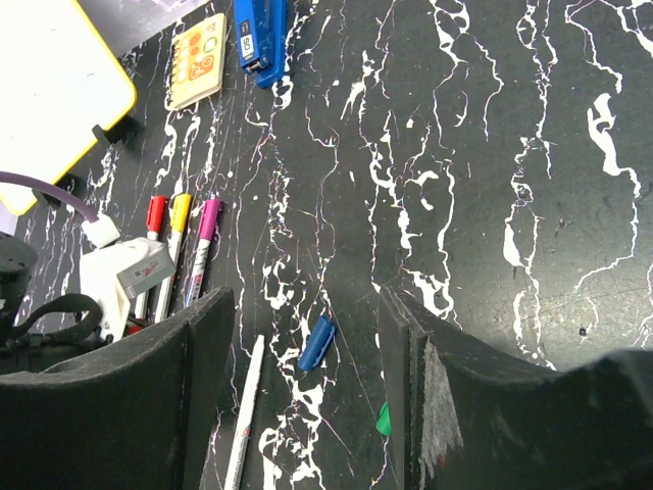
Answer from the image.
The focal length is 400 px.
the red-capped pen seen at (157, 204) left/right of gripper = left
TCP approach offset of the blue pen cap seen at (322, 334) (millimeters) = 56
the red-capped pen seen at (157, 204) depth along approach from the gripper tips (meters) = 0.24
